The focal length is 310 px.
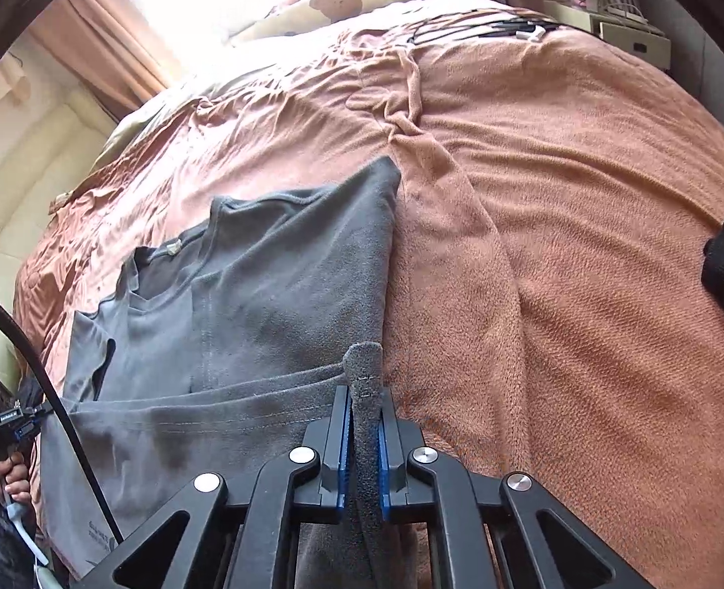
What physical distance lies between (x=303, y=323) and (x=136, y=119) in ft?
3.989

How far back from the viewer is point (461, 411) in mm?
134

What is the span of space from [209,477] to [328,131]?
13.47 inches

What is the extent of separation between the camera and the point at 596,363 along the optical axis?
12.3cm

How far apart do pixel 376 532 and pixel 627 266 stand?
0.589 feet

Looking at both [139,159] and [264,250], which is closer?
[264,250]

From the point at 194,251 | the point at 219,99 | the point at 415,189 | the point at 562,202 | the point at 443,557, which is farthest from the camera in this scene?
the point at 219,99

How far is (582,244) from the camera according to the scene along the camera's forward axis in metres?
0.144

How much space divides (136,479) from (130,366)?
4.94 inches

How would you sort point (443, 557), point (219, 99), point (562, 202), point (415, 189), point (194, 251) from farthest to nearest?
1. point (219, 99)
2. point (194, 251)
3. point (415, 189)
4. point (562, 202)
5. point (443, 557)

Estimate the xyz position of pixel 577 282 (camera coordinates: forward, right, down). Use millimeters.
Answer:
(138, 115, -8)

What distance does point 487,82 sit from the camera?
26.1 centimetres

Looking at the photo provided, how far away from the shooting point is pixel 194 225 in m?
0.359

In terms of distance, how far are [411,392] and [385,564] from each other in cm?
8.5

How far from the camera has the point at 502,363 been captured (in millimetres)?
132

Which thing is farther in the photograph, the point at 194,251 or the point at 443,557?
the point at 194,251

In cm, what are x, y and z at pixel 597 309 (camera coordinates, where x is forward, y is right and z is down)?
(13.1, 12.5, 0.6)

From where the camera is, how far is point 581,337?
0.131 metres

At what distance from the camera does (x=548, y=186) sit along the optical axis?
0.172m

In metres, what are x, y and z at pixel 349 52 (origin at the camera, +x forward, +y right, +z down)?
(0.451, -0.023, -0.451)

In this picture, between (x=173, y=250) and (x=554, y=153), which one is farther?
(x=173, y=250)

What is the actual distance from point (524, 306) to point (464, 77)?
0.920ft

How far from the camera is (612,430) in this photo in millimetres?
104
